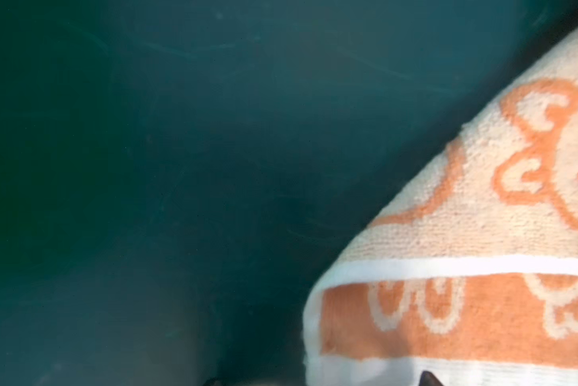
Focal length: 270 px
- For alignment with the towel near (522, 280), what lateral step should the arm take? Tell me briefly.
- 2.9 inches right or so.
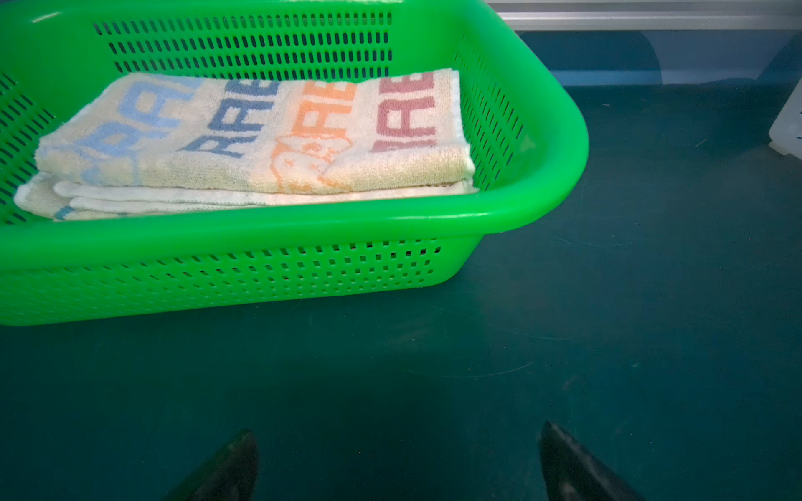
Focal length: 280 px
- For alignment with the towel near (299, 138), what lateral step should the arm take? Tell me briefly.
- 2.6 inches left or so.
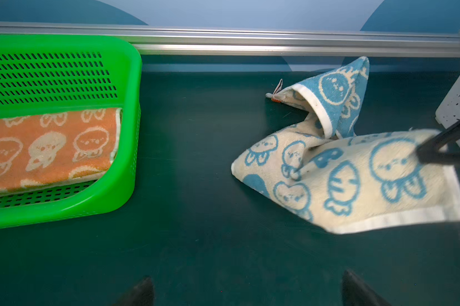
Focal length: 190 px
- For alignment with the towel near (44, 150), what lateral step should the arm take? Tell me briefly.
- 11.2 inches left or so.
